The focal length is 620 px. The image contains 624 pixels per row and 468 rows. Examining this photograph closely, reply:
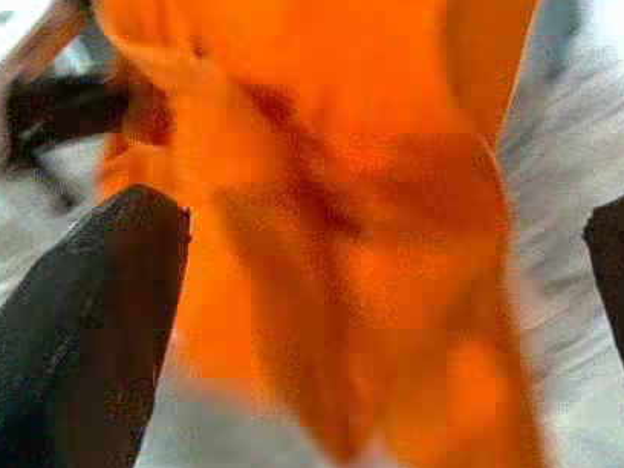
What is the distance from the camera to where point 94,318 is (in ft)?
0.22

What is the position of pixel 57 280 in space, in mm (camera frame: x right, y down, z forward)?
(-28, 5, 70)

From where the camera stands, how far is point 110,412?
0.07m

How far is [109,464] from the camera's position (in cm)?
7.2

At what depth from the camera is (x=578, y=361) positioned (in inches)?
36.13

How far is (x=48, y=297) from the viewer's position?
6.8cm

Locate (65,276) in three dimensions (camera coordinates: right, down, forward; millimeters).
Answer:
(-27, 5, 71)

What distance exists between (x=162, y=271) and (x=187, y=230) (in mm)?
14

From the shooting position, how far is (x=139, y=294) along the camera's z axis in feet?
0.26

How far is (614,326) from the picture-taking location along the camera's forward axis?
91mm

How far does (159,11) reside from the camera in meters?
0.16

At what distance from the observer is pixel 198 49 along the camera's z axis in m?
0.14

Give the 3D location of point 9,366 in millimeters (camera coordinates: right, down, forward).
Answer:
(-29, 12, 61)
